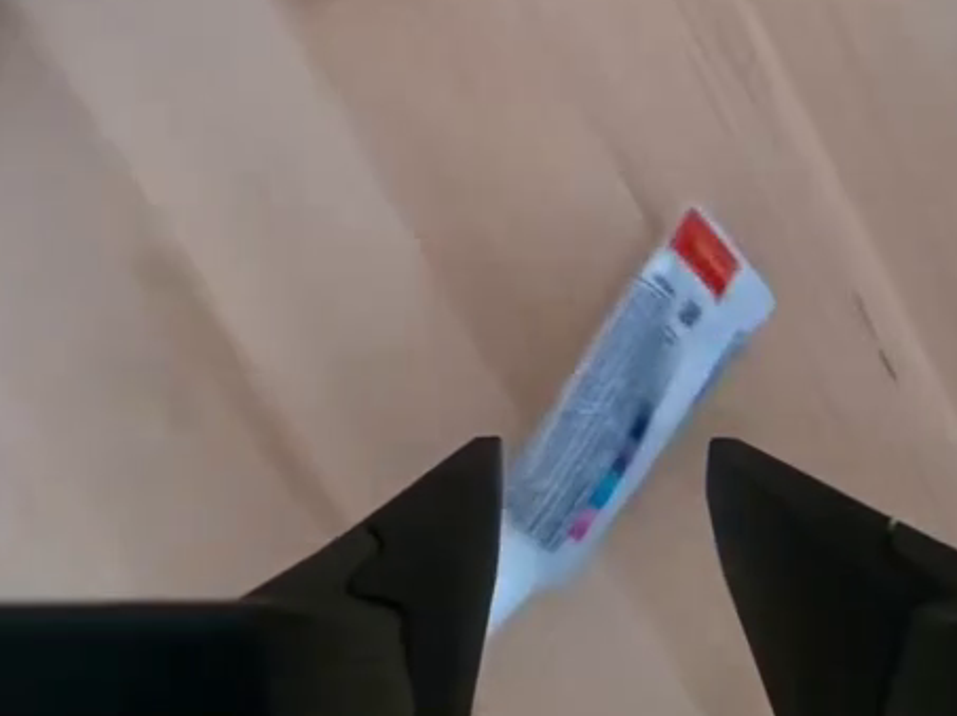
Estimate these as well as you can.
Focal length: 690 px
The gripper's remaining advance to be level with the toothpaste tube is 3.9 centimeters.
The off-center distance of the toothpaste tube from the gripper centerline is 0.9 centimeters right.
